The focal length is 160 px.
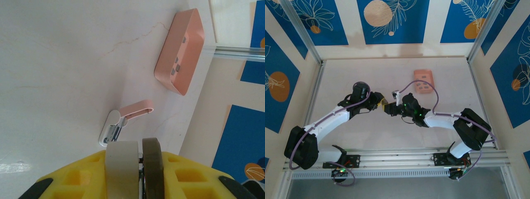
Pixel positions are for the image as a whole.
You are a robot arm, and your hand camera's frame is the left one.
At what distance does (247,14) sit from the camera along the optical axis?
0.54m

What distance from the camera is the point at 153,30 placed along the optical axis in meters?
0.32

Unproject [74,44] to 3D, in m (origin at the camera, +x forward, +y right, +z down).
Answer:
(0.201, -0.072, -0.068)

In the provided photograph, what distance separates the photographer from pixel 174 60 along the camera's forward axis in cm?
33.6

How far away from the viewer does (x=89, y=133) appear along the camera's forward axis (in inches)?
10.08

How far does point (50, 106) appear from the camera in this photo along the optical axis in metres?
0.20

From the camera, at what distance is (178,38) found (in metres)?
0.35

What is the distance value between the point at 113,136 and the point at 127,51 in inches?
5.77

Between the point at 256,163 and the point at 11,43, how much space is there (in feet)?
2.55

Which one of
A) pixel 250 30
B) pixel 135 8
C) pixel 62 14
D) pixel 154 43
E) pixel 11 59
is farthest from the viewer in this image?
pixel 250 30

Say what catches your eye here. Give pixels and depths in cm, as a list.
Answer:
- staples (141,163): 7.7 cm
- stapler (114,130): 27.5 cm
- table (62,62): 19.4 cm
- salmon-pink tray (165,62): 34.7 cm

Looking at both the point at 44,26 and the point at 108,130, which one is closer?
the point at 44,26

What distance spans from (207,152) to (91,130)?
59.4cm

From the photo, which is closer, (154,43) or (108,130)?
(108,130)

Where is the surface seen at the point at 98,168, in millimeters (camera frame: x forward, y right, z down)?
(71, -15, 30)

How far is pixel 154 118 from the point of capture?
42.1cm

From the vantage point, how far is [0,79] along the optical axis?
0.15 meters

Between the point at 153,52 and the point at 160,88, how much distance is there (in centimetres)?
10.1
